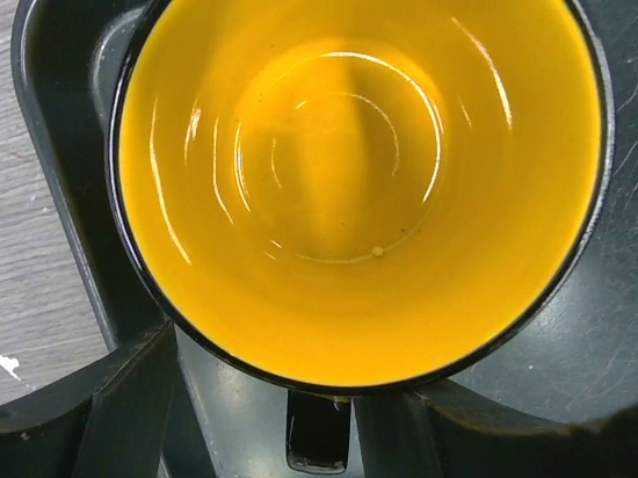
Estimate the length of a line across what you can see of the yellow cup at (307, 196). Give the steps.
Physical size: about 9.5 cm
Edges: (113, 196), (600, 196)
Apparent size = 600 - 113 = 487 px
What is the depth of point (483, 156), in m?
0.11
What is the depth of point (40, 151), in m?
0.15
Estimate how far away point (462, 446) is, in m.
0.06
